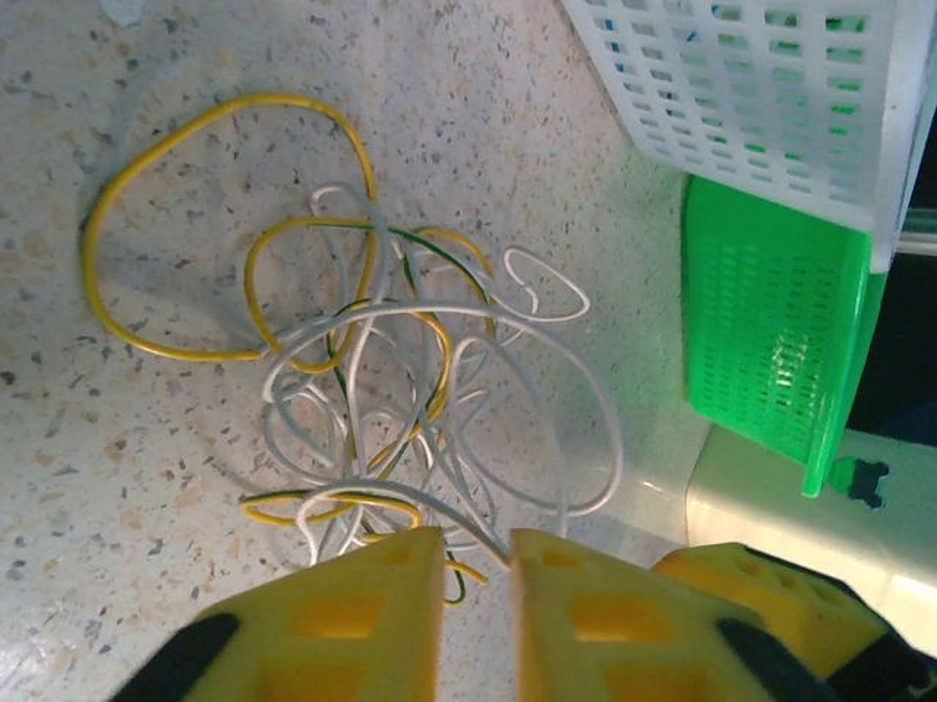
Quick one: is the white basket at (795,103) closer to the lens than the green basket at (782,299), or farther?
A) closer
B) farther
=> A
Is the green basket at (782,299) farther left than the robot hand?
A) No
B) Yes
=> A
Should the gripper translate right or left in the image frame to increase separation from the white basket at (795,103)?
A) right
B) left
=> B
